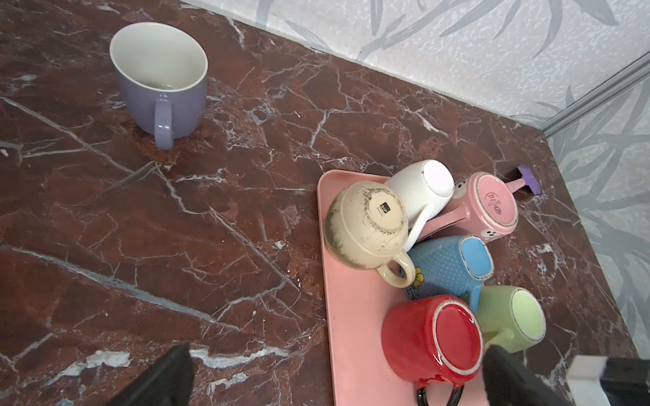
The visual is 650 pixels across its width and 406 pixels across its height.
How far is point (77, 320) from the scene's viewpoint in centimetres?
26.9

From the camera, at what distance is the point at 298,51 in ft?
1.70

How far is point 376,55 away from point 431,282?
453 millimetres

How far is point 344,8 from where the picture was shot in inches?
20.32

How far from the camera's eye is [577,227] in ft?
2.12

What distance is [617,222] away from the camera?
0.64 meters

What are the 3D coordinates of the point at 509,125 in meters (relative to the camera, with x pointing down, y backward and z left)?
(-0.186, -0.709, -0.474)

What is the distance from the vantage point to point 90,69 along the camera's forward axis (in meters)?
0.36

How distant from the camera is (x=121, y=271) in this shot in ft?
0.97

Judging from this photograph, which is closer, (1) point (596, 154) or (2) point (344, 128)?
(2) point (344, 128)

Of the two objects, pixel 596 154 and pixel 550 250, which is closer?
pixel 550 250

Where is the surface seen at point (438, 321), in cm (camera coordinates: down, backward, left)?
(11.8, -30.4, -12.2)

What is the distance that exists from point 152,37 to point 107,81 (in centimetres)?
9.2

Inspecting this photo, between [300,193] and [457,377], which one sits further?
[300,193]

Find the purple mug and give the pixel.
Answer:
[161,81]

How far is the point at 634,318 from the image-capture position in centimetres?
59.1

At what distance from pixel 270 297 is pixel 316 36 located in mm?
461

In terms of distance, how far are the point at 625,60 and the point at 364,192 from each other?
769mm

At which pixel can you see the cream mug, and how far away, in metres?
(364,225), 0.315 metres
